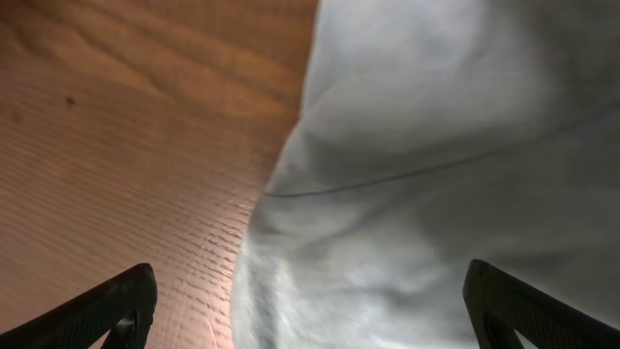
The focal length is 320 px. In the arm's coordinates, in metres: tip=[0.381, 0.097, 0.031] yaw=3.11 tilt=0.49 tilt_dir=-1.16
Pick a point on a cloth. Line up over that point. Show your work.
Cloth: pixel (449, 165)
Going straight down, the gripper lands at: (328, 256)
Offset right in the image ≈ 0.048 m
Offset up in the image ≈ 0.039 m
Image right, in the arm's axes = (cos(yaw), sin(yaw)) = (cos(3.11), sin(3.11)) = (-1.000, 0.032)
Image up, in the arm's axes = (-sin(yaw), cos(yaw)) = (-0.032, -1.000)
Move = offset right × image right + offset up × image up = 0.048 × (-1.000, 0.032) + 0.039 × (-0.032, -1.000) = (-0.049, -0.037) m
Goal = tip + move = (0.381, 0.097) + (-0.049, -0.037) = (0.332, 0.060) m
Distance to move = √((-0.049)² + (-0.037)²) = 0.061 m
Lined up to begin with (within 0.02 m)? 0.061 ≥ 0.02, so no
